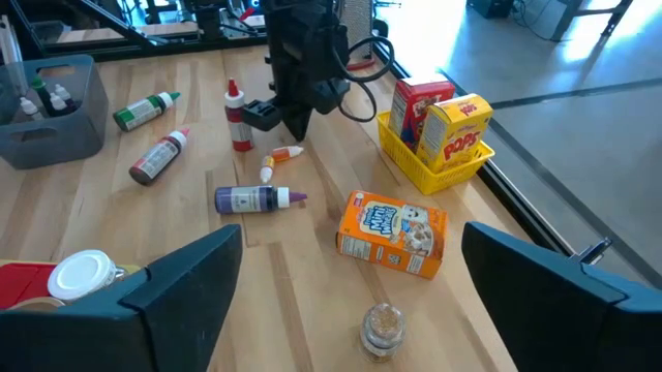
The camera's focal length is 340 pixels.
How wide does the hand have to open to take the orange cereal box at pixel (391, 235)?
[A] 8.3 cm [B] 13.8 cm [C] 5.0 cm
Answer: [A] 8.3 cm
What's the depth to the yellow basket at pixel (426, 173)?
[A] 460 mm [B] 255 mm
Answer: [A] 460 mm
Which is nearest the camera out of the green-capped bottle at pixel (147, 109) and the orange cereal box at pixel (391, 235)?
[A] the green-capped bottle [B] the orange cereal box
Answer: [B] the orange cereal box
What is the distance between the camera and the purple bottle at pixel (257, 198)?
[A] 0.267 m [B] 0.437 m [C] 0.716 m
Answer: [B] 0.437 m
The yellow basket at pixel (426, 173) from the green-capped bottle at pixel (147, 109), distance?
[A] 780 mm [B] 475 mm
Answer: [B] 475 mm
